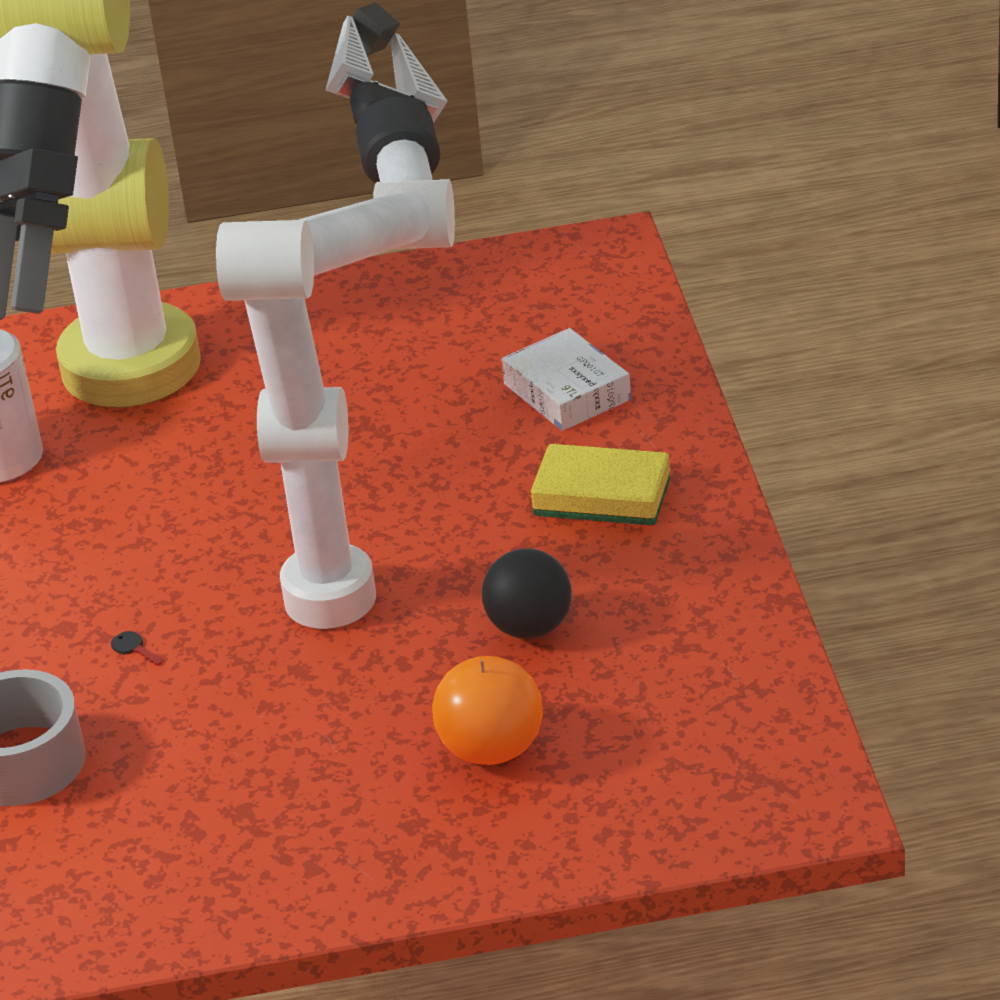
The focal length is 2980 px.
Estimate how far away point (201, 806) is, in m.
2.09
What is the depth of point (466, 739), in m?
2.06
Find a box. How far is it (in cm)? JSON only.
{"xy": [566, 379], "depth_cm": 241.7}
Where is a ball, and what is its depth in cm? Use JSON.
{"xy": [526, 593], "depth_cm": 216.0}
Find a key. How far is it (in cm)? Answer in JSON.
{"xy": [132, 645], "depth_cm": 223.2}
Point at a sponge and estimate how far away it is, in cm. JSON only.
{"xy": [601, 484], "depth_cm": 230.3}
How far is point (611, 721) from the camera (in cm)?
212.3
